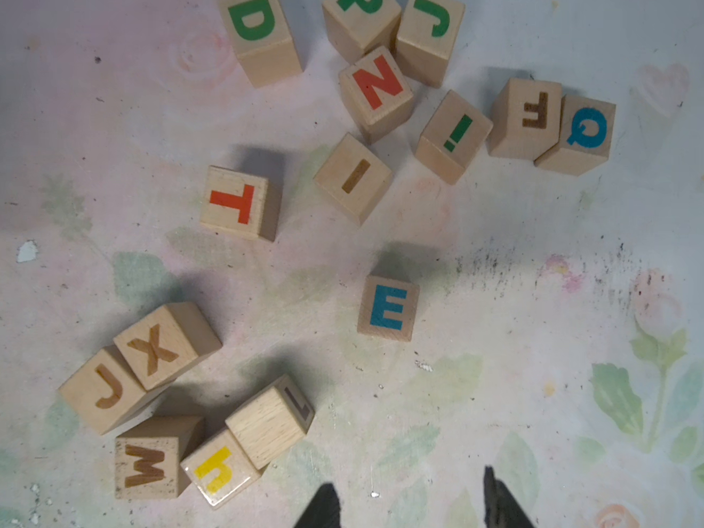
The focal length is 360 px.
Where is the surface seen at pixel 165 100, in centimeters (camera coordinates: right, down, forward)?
(-10.4, -8.6, 22.7)

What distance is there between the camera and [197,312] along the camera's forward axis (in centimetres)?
21.5

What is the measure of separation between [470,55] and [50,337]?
288 mm

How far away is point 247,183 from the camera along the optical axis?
0.633 ft

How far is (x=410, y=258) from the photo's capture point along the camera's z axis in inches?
8.53

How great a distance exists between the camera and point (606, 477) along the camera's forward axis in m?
0.206

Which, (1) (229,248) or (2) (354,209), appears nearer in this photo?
(2) (354,209)

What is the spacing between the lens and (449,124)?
0.189 metres

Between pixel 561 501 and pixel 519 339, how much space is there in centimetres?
10.2

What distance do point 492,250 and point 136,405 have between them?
212 mm

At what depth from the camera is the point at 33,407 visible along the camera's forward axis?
0.729 ft

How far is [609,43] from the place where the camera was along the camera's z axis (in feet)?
0.713

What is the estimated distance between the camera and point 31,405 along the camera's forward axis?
22.2cm

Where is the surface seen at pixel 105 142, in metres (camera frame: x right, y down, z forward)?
(-0.136, -0.062, 0.227)

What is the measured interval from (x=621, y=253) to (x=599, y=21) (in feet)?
0.454

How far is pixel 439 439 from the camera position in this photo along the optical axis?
0.694ft

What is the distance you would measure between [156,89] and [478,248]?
0.205 m

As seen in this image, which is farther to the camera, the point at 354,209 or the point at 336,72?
the point at 336,72

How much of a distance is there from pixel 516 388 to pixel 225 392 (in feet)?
0.577

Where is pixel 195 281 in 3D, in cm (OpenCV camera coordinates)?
(-8.8, 1.0, 22.1)
